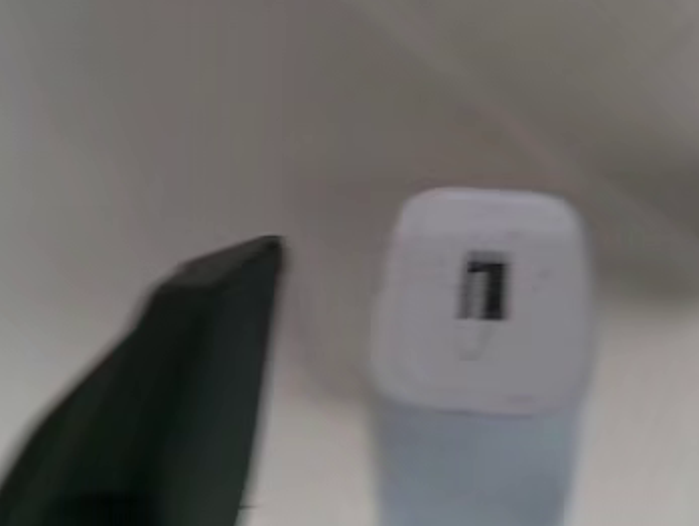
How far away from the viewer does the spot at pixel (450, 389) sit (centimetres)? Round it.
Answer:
8 cm
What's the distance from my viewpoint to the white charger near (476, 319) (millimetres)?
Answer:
87 mm
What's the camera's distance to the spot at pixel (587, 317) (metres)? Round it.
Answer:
0.09 m
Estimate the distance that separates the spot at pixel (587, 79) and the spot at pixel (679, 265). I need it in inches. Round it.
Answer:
1 in
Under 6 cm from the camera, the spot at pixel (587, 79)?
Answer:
No
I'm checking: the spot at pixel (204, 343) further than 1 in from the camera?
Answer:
Yes
